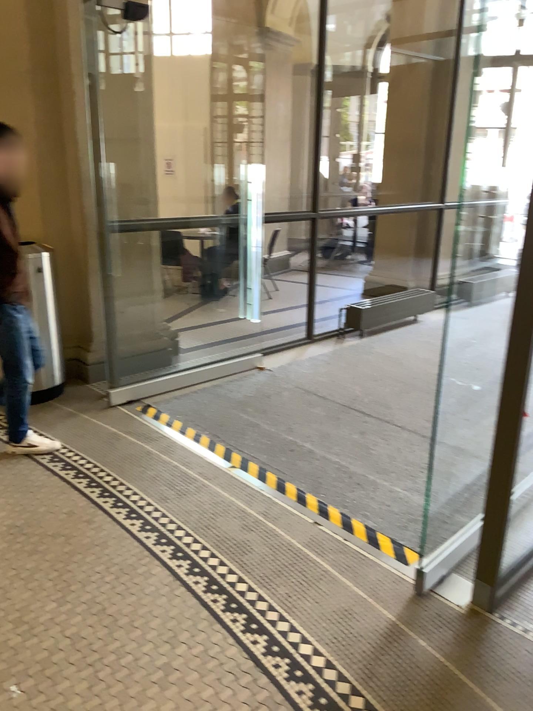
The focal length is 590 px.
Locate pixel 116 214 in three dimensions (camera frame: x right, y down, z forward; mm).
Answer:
(-1067, -986, 4184)

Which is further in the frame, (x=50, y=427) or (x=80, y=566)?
(x=50, y=427)

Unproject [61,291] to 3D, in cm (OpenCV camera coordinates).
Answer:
(-151, -45, 432)

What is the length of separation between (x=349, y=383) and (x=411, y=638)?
2489 millimetres

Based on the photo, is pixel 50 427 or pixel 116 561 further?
pixel 50 427

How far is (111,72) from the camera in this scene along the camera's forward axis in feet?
12.9

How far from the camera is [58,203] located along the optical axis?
414cm

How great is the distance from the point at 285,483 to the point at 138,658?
4.03 feet

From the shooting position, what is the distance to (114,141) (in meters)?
4.08

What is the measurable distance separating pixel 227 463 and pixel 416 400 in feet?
5.15

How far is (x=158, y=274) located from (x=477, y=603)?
3.53 meters

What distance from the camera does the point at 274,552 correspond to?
246cm

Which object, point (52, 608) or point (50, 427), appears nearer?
point (52, 608)

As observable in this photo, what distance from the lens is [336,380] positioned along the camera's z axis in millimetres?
4449

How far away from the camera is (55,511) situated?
8.91ft

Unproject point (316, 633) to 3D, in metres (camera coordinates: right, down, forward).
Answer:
(0.17, 0.96, 2.04)

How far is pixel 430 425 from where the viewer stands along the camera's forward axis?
371cm

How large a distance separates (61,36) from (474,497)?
145 inches

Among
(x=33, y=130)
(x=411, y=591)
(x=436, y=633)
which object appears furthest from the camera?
(x=33, y=130)

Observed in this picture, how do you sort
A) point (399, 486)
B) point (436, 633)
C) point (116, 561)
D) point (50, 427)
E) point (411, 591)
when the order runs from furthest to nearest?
point (50, 427) → point (399, 486) → point (116, 561) → point (411, 591) → point (436, 633)

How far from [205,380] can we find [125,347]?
70 centimetres

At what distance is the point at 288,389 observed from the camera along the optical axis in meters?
4.28

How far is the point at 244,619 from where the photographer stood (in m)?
2.09
